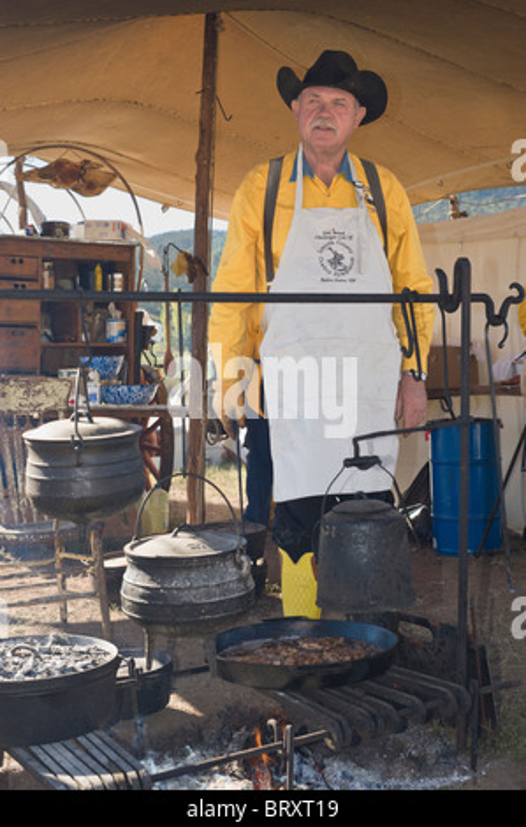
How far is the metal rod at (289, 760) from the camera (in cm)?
261.3
